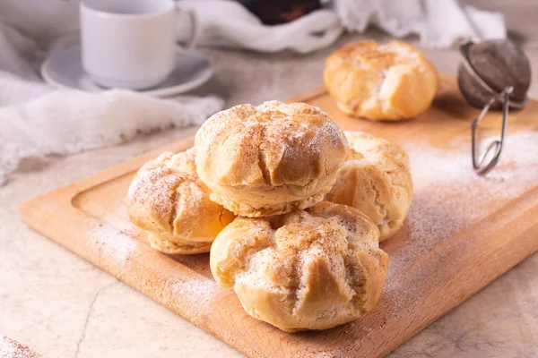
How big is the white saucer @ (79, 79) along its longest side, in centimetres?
Estimated 10.9 cm.
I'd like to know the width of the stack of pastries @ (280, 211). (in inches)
Probably around 4.6 in.
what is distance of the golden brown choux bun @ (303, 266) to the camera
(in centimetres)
Its depth is about 50.8 cm.
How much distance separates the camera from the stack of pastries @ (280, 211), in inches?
It's roughly 21.1 in from the lens.
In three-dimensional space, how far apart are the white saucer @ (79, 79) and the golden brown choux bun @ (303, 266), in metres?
Roughly 0.299 m in a straight line.
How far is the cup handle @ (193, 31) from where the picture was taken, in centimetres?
I'd estimate 77.7 cm.
